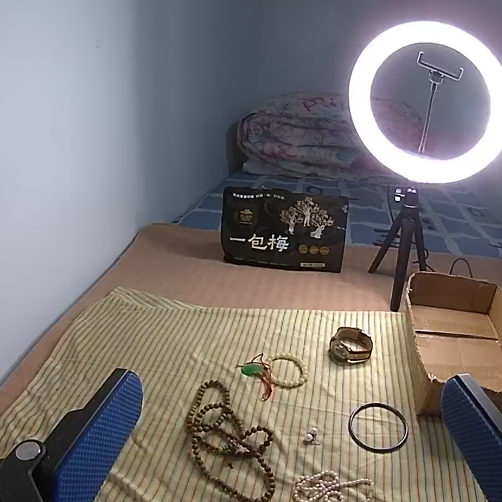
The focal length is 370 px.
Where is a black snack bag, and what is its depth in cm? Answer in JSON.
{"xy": [268, 227], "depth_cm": 66.6}
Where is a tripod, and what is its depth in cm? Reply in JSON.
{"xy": [406, 227], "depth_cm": 58.0}
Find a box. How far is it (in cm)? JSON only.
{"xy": [466, 323], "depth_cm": 53.8}
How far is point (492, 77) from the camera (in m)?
0.411
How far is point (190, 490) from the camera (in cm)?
29.9
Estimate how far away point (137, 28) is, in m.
0.583
